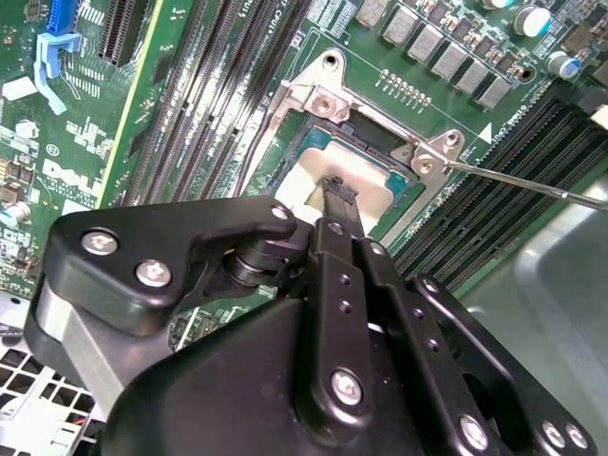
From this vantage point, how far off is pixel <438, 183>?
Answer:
15.6 cm
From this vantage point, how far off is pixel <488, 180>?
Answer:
15.4 cm
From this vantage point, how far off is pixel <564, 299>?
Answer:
14.9 cm
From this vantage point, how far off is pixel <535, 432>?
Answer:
7.9 cm
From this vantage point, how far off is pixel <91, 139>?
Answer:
15.2 cm
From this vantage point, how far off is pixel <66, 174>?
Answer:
16.2 cm
